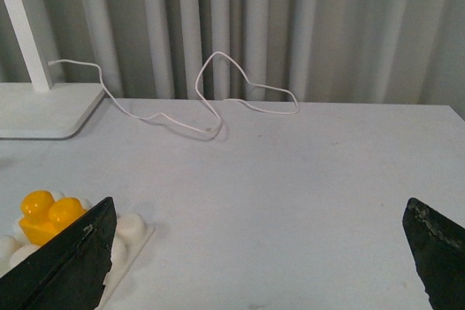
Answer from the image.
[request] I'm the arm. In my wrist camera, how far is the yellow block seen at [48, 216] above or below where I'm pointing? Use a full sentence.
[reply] In the gripper's frame, the yellow block seen at [48, 216] sits relative to its pointing line, up or down, at 13.9 cm down.
